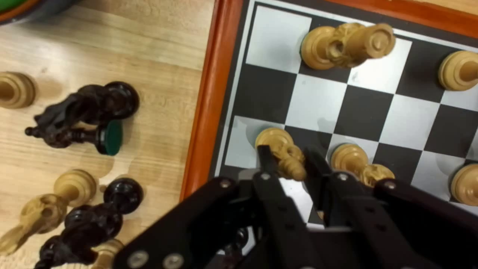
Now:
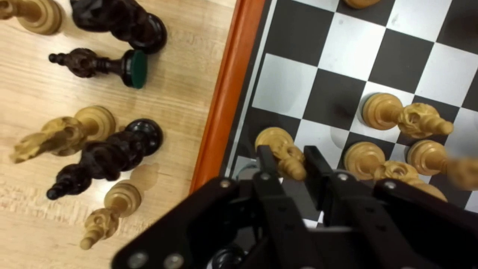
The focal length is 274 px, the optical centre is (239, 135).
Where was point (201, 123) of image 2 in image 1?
[178, 178]
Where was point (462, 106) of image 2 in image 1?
[424, 149]
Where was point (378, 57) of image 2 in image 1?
[342, 111]
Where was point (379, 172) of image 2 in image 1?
hidden
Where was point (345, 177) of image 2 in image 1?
on the gripper
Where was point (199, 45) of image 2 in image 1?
[171, 107]
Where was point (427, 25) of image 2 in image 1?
[386, 80]
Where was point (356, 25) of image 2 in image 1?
[318, 84]
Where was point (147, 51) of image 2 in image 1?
[121, 117]
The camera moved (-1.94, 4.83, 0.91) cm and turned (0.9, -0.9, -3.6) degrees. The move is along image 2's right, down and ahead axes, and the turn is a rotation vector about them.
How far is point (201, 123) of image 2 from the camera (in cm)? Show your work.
In image 1: (178, 178)
Lens distortion: small
Corrected for the turn = (178, 178) rotated by (-0.9, 0.9, 3.6) degrees = (180, 178)
Parallax in y = 178 - 123 = 55 px
Pixels from centre = 178 - 135 = 43 px
Depth = (focal length · move down - pixels from centre · move ahead) / parallax = (274 · 4.83 - 43 · 0.91) / 55 = (1323.42 - 39.13) / 55 = 1284.29 / 55 = 23.4 cm
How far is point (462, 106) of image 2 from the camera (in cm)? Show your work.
In image 1: (424, 149)
Lens distortion: small
Corrected for the turn = (424, 149) rotated by (-0.9, 0.9, 3.6) degrees = (429, 165)
Parallax in y = 165 - 106 = 59 px
Pixels from centre = 165 - 135 = 30 px
Depth = (focal length · move down - pixels from centre · move ahead) / parallax = (274 · 4.83 - 30 · 0.91) / 59 = (1323.42 - 27.3) / 59 = 1296.12 / 59 = 22.0 cm
